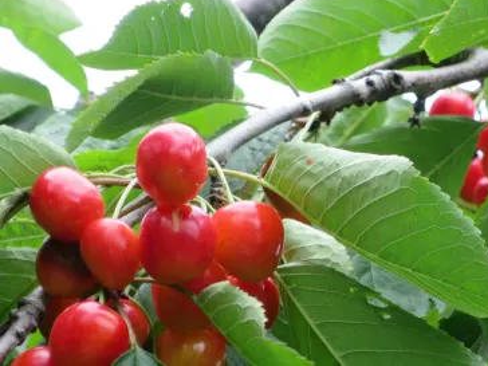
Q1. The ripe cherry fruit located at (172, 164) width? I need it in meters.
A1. 0.02 meters.

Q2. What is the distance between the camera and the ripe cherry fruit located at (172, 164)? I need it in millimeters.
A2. 358 millimeters.

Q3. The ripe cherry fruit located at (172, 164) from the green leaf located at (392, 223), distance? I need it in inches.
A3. 2 inches.

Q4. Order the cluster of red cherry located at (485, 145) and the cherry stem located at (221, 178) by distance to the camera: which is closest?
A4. The cherry stem.

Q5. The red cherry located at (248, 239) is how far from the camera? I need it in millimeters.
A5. 364 millimeters.

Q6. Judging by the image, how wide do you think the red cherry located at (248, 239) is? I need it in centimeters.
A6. 2 centimeters.

